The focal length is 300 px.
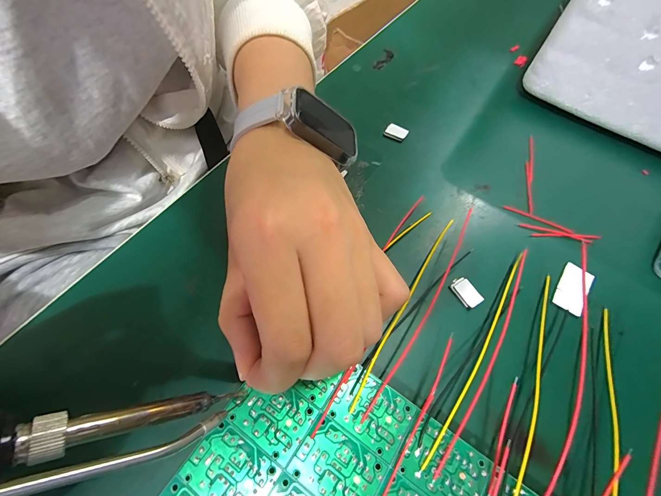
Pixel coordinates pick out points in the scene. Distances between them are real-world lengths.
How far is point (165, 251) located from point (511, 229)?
8.45 inches

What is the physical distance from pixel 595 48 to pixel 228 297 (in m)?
0.268

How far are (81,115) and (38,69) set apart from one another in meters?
0.035

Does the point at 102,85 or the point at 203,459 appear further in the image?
the point at 102,85

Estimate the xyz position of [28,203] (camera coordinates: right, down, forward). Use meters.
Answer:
(-0.241, -0.036, 0.238)

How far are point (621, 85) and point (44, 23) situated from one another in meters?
0.347

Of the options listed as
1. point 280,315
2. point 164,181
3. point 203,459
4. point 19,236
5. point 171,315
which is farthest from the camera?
point 164,181

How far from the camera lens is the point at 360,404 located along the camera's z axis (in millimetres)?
133

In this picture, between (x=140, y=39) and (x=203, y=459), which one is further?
(x=140, y=39)

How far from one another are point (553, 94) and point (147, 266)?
0.996 ft

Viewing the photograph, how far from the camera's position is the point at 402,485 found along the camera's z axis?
121mm

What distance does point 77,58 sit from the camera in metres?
0.182

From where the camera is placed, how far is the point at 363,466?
12.3 centimetres

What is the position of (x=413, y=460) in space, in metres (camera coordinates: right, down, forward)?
(0.034, 0.088, 0.124)

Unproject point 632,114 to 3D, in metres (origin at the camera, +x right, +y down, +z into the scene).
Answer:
(0.208, -0.092, 0.206)

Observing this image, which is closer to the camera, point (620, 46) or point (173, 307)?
point (173, 307)

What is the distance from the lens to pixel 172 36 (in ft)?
0.543

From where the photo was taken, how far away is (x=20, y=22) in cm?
15.2

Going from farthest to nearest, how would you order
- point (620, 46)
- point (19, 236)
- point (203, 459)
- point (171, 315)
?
1. point (19, 236)
2. point (620, 46)
3. point (171, 315)
4. point (203, 459)

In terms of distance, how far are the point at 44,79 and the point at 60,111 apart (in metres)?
0.021

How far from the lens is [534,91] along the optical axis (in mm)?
231

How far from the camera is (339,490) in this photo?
11.9cm

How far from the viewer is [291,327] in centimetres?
10.0
